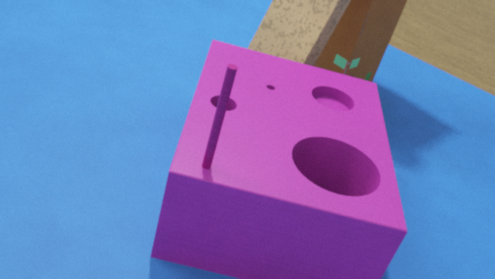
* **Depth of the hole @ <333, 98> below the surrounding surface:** 0.007 m
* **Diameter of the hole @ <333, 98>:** 0.027 m
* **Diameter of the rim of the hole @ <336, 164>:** 0.046 m
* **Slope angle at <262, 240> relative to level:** 90 deg
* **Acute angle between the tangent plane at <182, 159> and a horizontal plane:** 0 deg
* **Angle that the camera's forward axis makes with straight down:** 56 deg
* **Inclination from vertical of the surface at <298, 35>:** 20 deg
